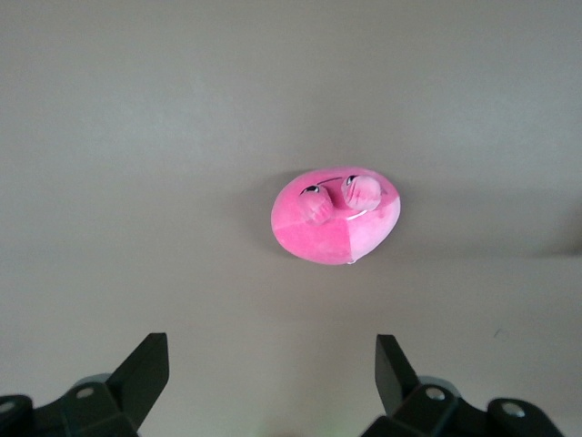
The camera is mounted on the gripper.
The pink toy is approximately 7 in in width.
